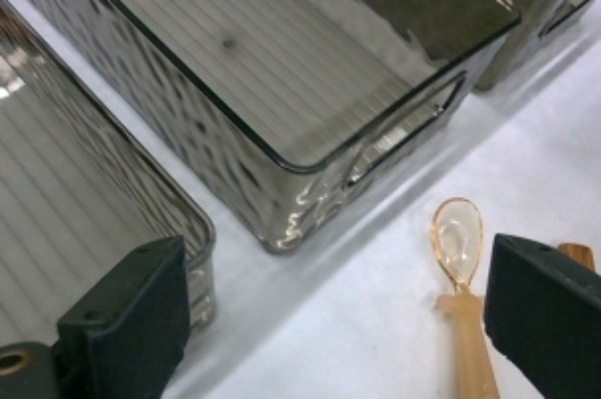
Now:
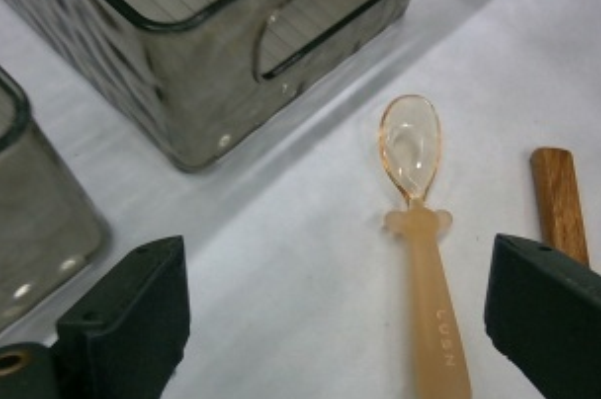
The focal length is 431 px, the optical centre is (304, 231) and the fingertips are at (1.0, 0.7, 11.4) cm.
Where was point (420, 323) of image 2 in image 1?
[467, 392]
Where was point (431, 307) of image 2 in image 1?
[478, 379]
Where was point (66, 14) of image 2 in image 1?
[201, 135]
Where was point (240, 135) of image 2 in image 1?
[319, 225]
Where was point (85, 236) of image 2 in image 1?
[205, 309]
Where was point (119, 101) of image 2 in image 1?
[225, 195]
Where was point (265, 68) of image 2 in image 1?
[350, 179]
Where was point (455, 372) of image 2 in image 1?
out of view
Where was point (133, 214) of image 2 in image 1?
[231, 288]
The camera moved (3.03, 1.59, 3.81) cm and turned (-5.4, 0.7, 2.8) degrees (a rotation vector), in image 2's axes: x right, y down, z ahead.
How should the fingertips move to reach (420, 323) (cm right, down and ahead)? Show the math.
In image 1: (467, 392)
Lens distortion: small
Without the rotation = (467, 392) rotated by (5.4, -0.7, -2.8) degrees = (463, 339)
Parallax in x = 463 - 420 = 43 px
Pixels from centre = 463 - 304 = 159 px
Depth = (focal length · move right - pixels from centre · move ahead) / parallax = (431 · 3.03 - 159 · 3.81) / 43 = (1305.93 - 605.79) / 43 = 700.14 / 43 = 16.3 cm
Right of the camera = (x - centre x) · depth / focal length = (420 - 304) · 16.3 / 431 = 4.4 cm
Down from the camera = (y - centre y) · depth / focal length = (323 - 231) · 16.3 / 431 = 3.5 cm
Offset = (right, down, depth) - fingertips = (4.4, 3.5, 16.3) - (1.0, 0.7, 11.4) = (3.4, 2.8, 4.9) cm
Between the fingers? no
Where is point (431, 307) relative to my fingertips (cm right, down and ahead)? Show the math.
In image 1: (478, 379)
Lens distortion: small
Without the rotation = (478, 379) rotated by (5.4, -0.7, -2.8) degrees = (473, 326)
Parallax in x = 473 - 431 = 42 px
Pixels from centre = 473 - 304 = 169 px
Depth = (focal length · move right - pixels from centre · move ahead) / parallax = (431 · 3.03 - 169 · 3.81) / 42 = (1305.93 - 643.89) / 42 = 662.04 / 42 = 15.8 cm
Right of the camera = (x - centre x) · depth / focal length = (431 - 304) · 15.8 / 431 = 4.7 cm
Down from the camera = (y - centre y) · depth / focal length = (307 - 231) · 15.8 / 431 = 2.8 cm
Offset = (right, down, depth) - fingertips = (4.7, 2.8, 15.8) - (1.0, 0.7, 11.4) = (3.7, 2.1, 4.4) cm
Between the fingers? no
